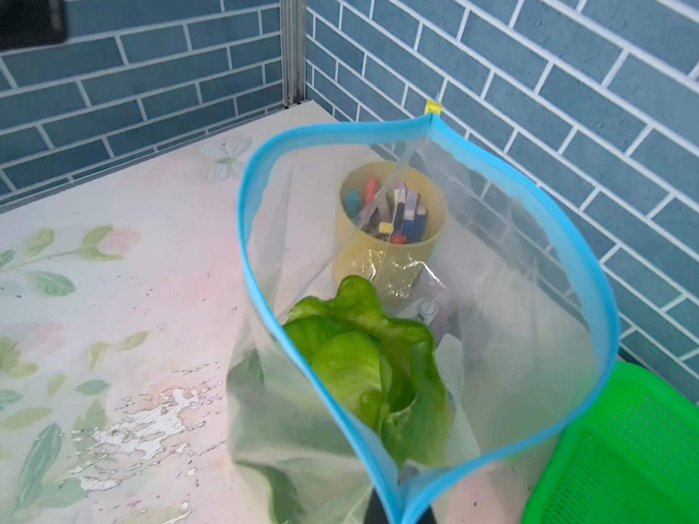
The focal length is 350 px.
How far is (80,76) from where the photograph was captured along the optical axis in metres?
0.520

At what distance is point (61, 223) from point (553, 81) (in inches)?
25.03

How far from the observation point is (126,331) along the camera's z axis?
0.427 m

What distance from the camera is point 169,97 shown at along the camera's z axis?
60.8 centimetres

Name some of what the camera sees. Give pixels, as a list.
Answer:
- zipper bag (256,259)

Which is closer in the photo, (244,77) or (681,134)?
(681,134)

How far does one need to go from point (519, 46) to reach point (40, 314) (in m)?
0.617

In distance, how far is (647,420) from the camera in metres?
0.359

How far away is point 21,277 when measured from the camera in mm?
451

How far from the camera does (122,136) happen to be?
1.954 feet

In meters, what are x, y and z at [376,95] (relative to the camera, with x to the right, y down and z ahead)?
(0.051, -0.266, 0.624)

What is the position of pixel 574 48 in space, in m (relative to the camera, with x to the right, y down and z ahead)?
(0.251, -0.221, 0.380)

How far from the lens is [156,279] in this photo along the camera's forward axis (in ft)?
1.548

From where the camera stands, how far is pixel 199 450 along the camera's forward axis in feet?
1.189

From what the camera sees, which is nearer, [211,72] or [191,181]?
[191,181]

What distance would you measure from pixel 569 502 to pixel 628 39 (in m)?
0.463

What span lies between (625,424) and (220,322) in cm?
49.6
